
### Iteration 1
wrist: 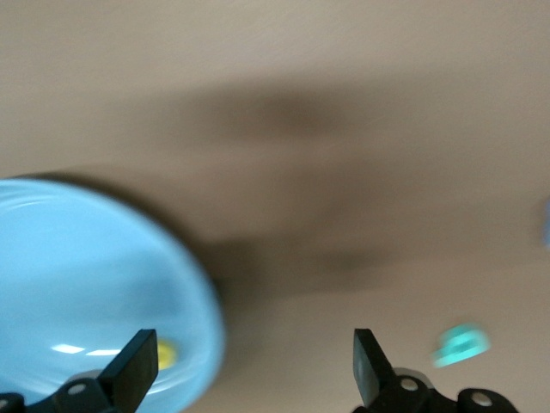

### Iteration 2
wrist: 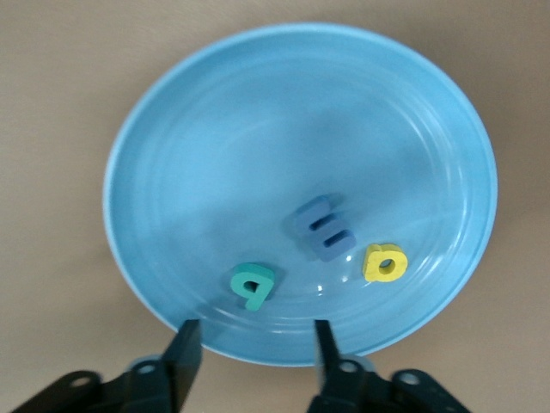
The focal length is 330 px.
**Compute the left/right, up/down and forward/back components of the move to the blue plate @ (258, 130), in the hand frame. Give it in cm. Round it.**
0 cm right, then 10 cm up, then 1 cm forward

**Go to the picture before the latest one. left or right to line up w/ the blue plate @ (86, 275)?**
left

